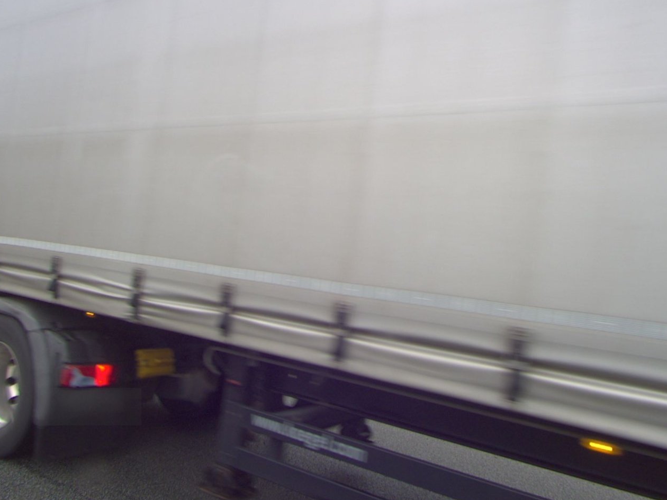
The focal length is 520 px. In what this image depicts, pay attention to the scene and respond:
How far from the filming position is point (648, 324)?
5.27 ft

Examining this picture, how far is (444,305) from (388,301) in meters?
0.22

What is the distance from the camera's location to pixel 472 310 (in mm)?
1907

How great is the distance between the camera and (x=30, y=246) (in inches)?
136

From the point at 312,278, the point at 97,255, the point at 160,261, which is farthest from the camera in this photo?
the point at 97,255

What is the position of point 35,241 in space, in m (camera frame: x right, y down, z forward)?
(-1.96, -0.05, 3.44)

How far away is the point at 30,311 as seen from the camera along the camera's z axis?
481 cm

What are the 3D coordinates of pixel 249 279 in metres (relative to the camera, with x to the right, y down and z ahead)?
(-0.38, 0.13, 2.38)

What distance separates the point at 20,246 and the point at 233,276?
77.3 inches

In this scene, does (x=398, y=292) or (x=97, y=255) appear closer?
(x=398, y=292)

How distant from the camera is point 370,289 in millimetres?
2087

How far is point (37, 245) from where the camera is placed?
340 centimetres

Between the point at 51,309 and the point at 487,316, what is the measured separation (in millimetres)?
2922

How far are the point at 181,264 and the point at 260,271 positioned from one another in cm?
50

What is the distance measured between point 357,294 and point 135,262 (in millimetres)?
1350

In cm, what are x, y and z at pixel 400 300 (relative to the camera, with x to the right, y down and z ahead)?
(26, 19, 201)

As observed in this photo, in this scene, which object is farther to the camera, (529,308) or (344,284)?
(344,284)

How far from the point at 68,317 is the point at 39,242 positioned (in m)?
0.51

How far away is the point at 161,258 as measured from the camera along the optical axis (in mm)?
2711

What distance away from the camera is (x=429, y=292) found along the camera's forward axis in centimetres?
199

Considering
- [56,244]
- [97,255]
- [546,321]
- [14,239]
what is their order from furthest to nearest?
[14,239], [56,244], [97,255], [546,321]

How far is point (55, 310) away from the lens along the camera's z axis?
3.49 meters

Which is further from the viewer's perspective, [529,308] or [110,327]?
[110,327]
